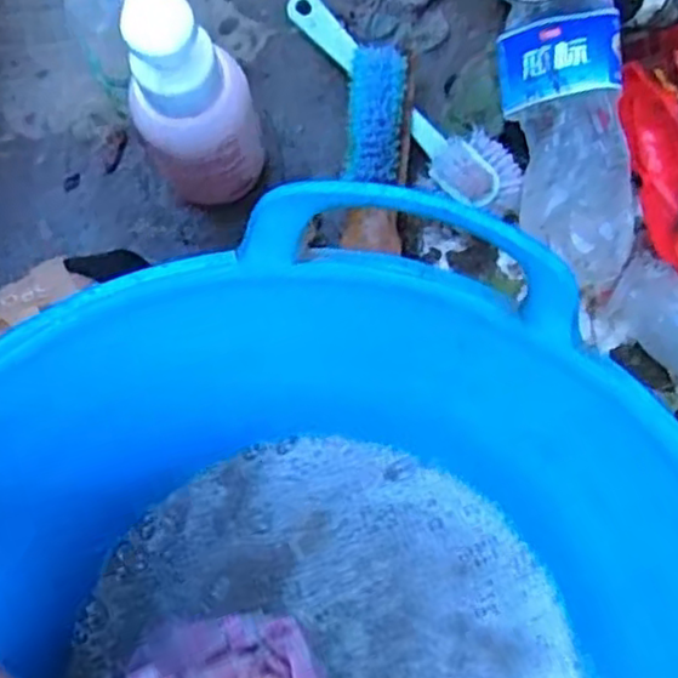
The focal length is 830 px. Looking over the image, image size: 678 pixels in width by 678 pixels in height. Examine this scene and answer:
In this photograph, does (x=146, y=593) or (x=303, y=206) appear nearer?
(x=303, y=206)

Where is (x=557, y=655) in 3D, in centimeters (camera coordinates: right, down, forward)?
(12.0, 17.4, 44.3)

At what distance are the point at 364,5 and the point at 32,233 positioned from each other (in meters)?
0.276

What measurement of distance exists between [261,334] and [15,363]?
10.9cm

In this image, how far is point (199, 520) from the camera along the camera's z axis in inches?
18.96

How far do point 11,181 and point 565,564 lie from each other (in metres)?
0.435

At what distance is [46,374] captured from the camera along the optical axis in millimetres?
366

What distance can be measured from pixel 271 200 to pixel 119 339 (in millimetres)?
104

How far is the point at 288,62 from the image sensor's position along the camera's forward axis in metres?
0.589

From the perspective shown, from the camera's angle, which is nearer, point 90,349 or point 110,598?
point 90,349

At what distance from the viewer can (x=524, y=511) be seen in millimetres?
456

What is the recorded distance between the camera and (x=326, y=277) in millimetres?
358

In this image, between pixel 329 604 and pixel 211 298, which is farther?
pixel 329 604

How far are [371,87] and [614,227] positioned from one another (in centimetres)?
17.4

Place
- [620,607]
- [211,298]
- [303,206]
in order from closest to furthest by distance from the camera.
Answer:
[303,206], [211,298], [620,607]

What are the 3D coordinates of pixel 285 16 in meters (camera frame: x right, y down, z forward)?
(-0.037, -0.225, 0.592)

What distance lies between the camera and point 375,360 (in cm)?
42.4

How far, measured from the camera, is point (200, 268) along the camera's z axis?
35.0cm

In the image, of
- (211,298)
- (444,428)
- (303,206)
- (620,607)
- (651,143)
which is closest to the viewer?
(303,206)

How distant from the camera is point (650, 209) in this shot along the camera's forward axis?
1.727 feet

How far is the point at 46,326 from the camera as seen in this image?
1.140ft

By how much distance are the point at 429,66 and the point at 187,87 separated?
204 millimetres

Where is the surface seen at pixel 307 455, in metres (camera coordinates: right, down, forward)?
(-0.018, 0.068, 0.484)
